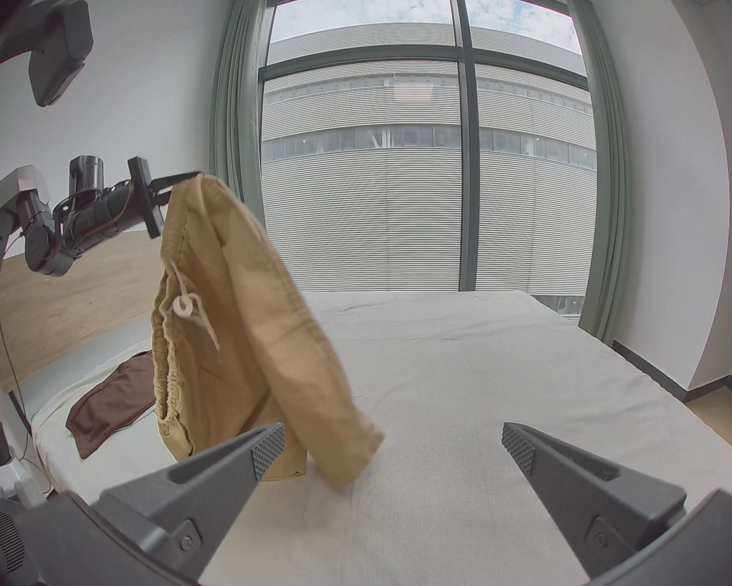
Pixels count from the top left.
What's the camera depth reading for point 349,220?
I'd say 1.50 meters.
camera to point 485,501 distance pls
Point 485,501 sits about 0.23 meters away.
What's the distance to point 241,114 from the camera position?
The depth is 1.23 meters.
Let me know the depth of point 282,135.
The camera is 1.41 meters from point 282,135.
Guess how far point 270,171 is from the lens.
Maybe 1.46 meters.
How far does the camera sit from point 592,298?
It's about 1.18 meters away.
Could you estimate how far point 574,247 is from the camera?
I'd say 1.23 meters.
